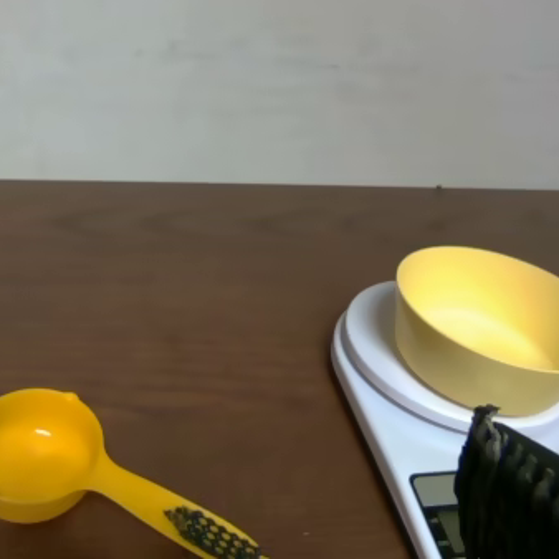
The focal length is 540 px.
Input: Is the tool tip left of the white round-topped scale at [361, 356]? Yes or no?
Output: yes
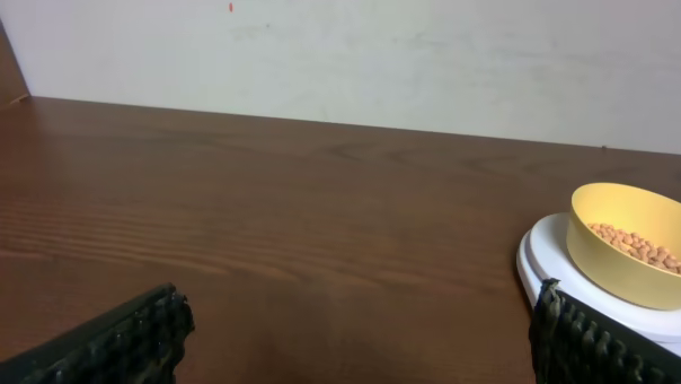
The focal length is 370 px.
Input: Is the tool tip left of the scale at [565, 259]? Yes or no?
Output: yes
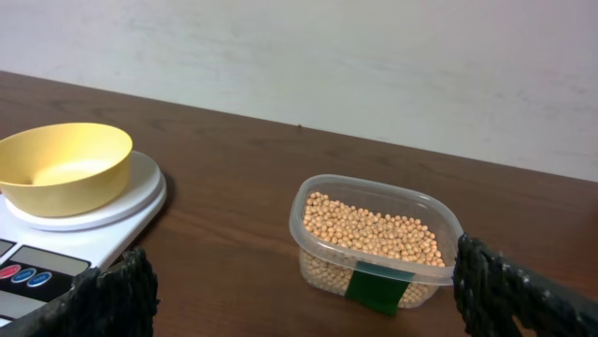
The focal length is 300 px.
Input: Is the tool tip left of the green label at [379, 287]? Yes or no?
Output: yes
